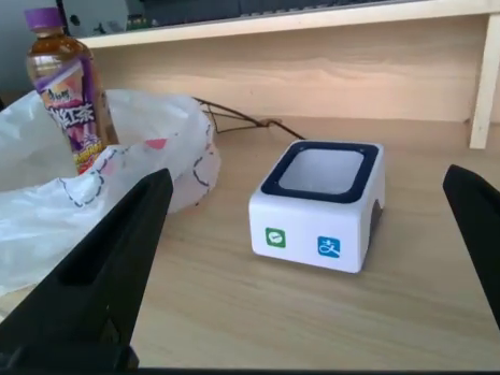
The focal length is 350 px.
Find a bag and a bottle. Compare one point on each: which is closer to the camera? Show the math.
Bag: pixel (22, 208), depth ≈ 28.2 cm
Bottle: pixel (62, 71), depth ≈ 35.5 cm
Comparison: 28.2 < 35.5
Closer to the camera: bag
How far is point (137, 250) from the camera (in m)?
0.092
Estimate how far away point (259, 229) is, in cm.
30.5
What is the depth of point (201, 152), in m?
0.385
